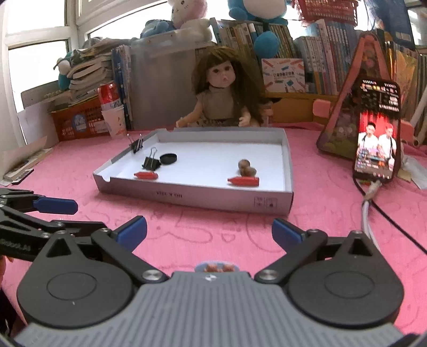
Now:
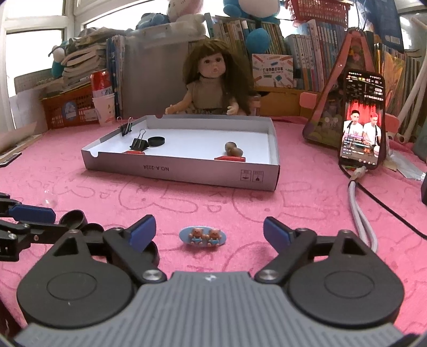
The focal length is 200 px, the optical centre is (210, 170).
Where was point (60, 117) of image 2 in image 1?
[71, 129]
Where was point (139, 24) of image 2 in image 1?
[143, 32]
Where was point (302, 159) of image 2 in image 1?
[316, 175]
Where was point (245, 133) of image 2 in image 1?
[258, 145]
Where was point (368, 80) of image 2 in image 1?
[383, 89]
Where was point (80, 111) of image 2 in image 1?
[90, 123]
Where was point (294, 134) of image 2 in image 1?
[307, 144]
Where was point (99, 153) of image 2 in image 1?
[111, 178]
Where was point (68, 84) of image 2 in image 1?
[76, 97]
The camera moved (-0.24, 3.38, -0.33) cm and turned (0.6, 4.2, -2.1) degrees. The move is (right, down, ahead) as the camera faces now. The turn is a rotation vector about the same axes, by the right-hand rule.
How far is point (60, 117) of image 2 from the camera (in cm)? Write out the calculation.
Same point in image 1: (71, 129)
Lens distortion: too large to triangulate
Depth by eye ≈ 63.2 cm
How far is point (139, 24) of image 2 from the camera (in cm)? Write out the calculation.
Same point in image 1: (143, 32)
Lens distortion: too large to triangulate
Depth by eye ≈ 53.6 cm
